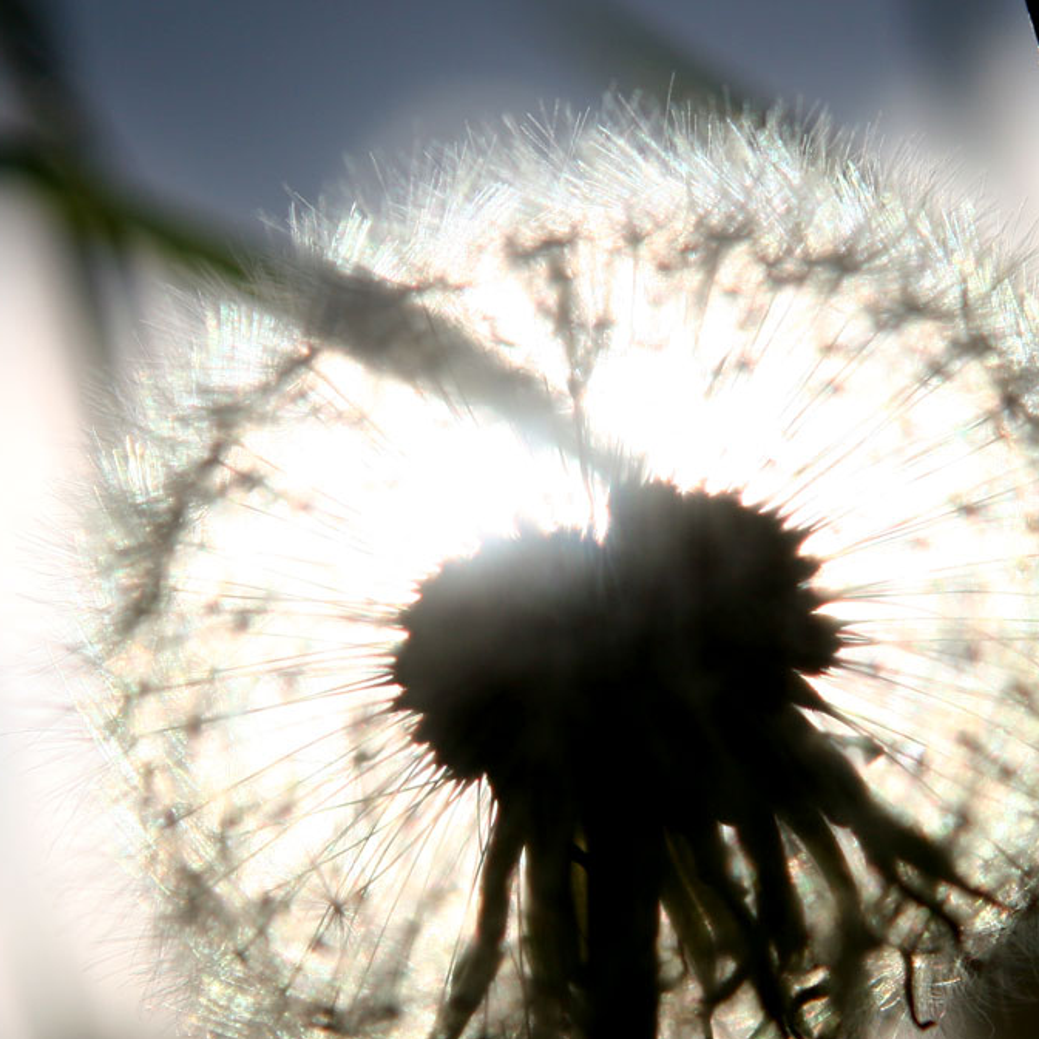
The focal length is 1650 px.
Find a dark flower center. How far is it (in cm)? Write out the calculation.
Position in the image: (621, 653)
Edges: (395, 700), (834, 622)
Size in the image = sqrt((834 - 395)^2 + (700 - 622)^2) = 446 px
Real size ≈ 1.7 cm
Distance from the camera = focal length * real size / size in the image = 1650 * 1.7 / 446 = 6.3 cm
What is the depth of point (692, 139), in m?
0.07
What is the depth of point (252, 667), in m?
0.07
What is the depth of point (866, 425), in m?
0.07
